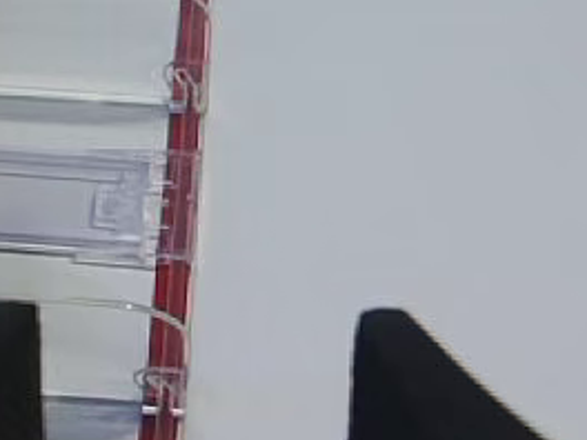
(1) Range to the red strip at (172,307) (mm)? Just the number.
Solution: 319
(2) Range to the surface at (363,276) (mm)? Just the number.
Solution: 334
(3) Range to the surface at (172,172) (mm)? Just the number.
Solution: 346
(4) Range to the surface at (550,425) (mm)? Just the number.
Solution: 315
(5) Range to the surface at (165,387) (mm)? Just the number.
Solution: 306
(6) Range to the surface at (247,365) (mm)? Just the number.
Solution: 313
